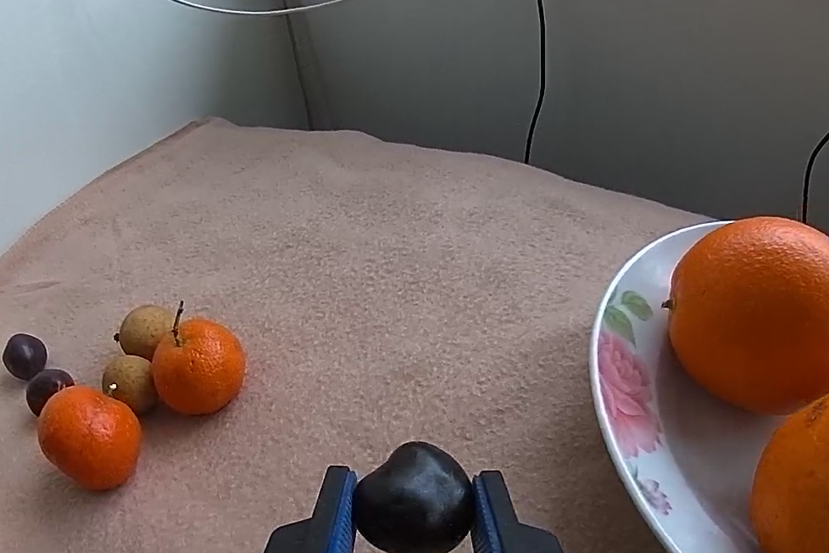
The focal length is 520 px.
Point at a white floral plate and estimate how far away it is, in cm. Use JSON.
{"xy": [684, 450], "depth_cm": 14.4}
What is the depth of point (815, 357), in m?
0.119
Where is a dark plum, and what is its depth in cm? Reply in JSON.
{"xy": [48, 381], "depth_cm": 19.0}
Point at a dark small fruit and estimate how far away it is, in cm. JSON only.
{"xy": [415, 507], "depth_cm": 10.9}
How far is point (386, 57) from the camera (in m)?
0.431
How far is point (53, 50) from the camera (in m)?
0.266
